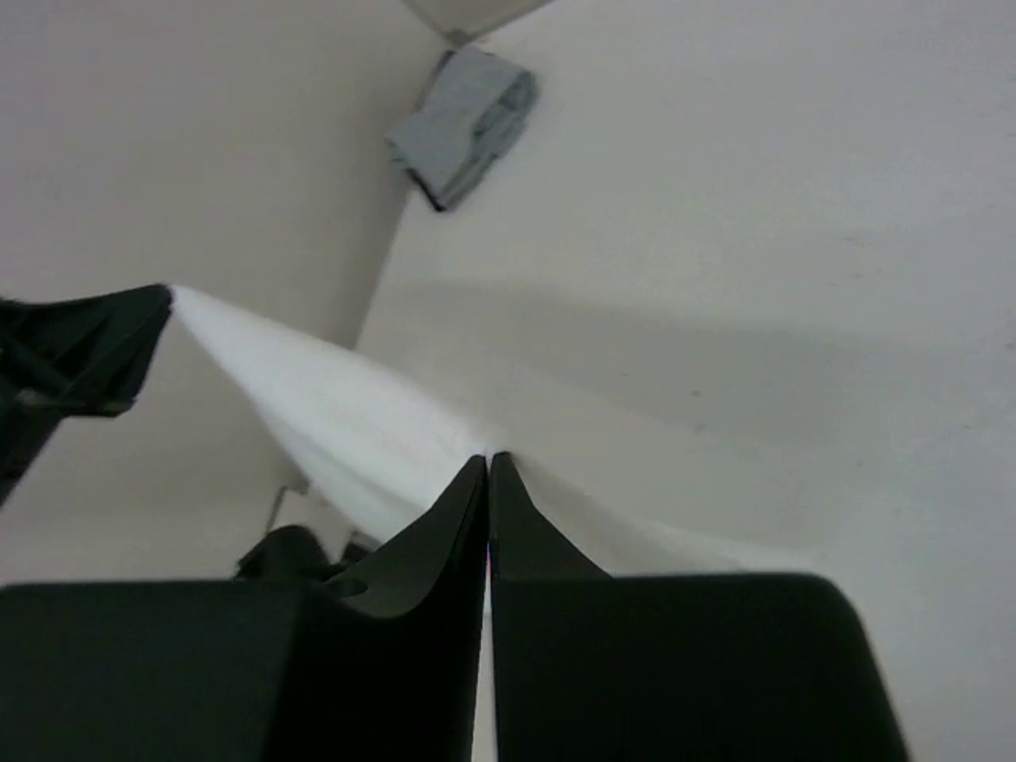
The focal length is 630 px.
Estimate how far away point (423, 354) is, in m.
0.726
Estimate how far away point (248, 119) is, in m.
0.795
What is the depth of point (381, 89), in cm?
91.5
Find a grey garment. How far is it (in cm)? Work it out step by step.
Pixel: (467, 123)
Endpoints: (418, 179), (510, 62)
Size in pixels = sqrt((510 - 418)^2 + (179 - 62)^2) = 149 px
Physical size ≈ 17.3 cm
Depth = focal length * physical size / size in pixels = 630 * 17.3 / 149 = 73.1 cm
